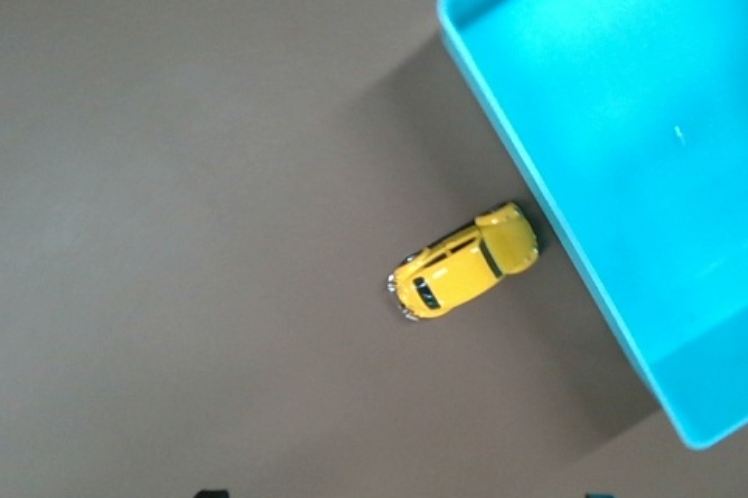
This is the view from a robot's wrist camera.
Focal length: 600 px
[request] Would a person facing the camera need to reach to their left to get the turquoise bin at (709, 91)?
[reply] yes
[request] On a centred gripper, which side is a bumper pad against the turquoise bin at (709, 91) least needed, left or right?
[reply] left
